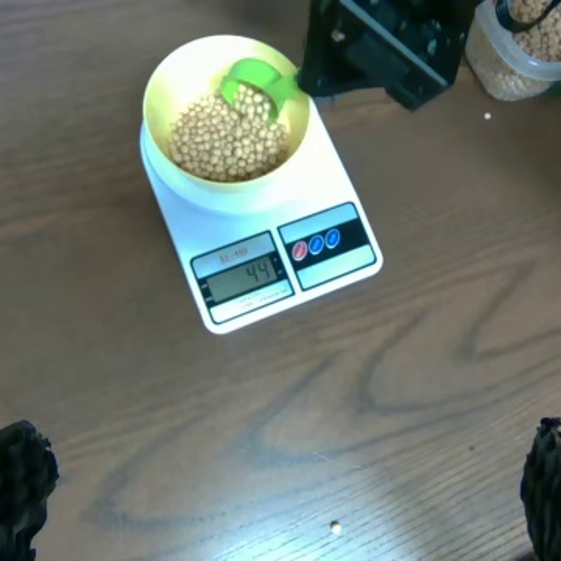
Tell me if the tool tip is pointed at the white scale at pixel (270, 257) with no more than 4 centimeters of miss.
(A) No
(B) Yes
A
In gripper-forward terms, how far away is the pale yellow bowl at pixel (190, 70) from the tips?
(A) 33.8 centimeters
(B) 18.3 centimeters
A
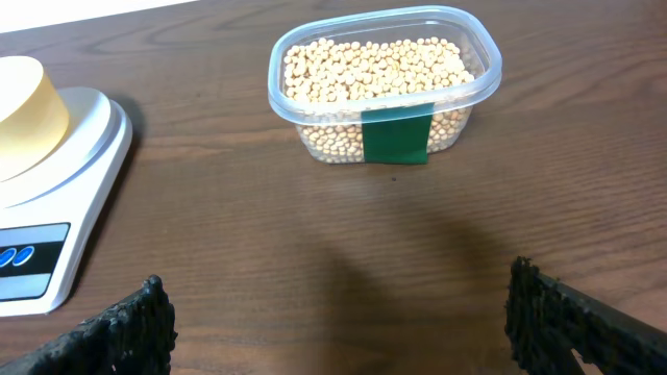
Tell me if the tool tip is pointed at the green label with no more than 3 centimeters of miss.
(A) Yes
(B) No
B
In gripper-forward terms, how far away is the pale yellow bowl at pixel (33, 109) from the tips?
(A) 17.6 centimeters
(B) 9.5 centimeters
A
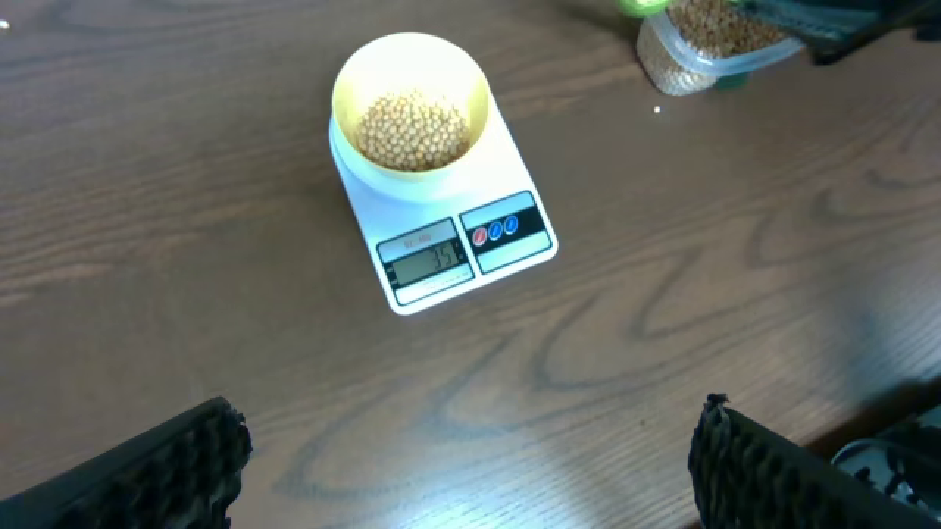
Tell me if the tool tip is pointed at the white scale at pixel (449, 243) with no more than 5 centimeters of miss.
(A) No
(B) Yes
A
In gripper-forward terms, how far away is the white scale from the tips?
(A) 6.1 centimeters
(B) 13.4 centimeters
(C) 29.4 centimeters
C
